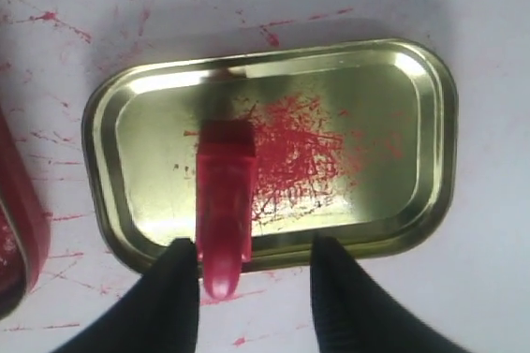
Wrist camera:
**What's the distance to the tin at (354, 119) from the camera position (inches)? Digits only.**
7

